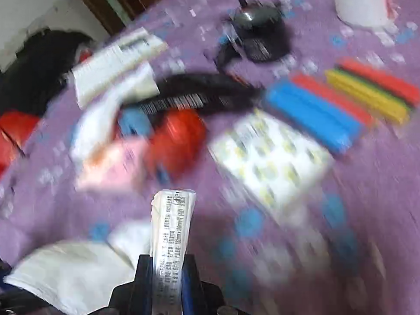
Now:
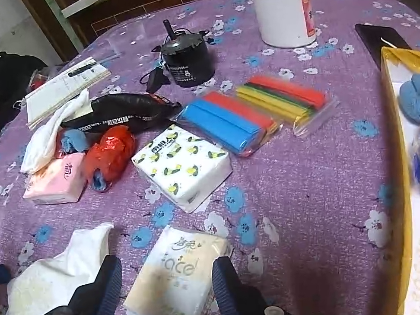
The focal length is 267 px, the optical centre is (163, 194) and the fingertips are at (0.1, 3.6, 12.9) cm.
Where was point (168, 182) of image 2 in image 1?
[260, 185]
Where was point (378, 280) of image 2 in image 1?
out of view
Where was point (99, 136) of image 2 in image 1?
[166, 122]
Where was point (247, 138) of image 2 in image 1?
[348, 136]
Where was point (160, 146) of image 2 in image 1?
[247, 139]
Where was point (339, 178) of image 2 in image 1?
out of view
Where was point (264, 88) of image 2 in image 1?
[358, 75]
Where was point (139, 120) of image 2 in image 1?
[215, 105]
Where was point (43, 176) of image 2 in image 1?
[99, 164]
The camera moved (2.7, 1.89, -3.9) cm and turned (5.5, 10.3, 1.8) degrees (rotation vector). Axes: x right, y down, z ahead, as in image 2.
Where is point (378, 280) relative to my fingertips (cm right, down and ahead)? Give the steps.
Same point in image 1: out of view, so can't triangulate
Depth ≈ 11.5 cm
Right of the camera ≈ 13.0 cm
Down from the camera ≈ 5.2 cm
From the fingertips = (right, down, depth) − fingertips = (13.0, 5.2, 11.5) − (0.1, 3.6, 12.9) = (12.9, 1.6, -1.4) cm
Is that point where the fingertips would close? no
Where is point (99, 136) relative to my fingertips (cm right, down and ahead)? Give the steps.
Same point in image 1: (166, 122)
Lens distortion: too large to triangulate
Depth ≈ 28.5 cm
Right of the camera ≈ -7.1 cm
Down from the camera ≈ -6.4 cm
From the fingertips = (right, down, depth) − fingertips = (-7.1, -6.4, 28.5) − (0.1, 3.6, 12.9) = (-7.2, -10.0, 15.6) cm
Is that point where the fingertips would close? no
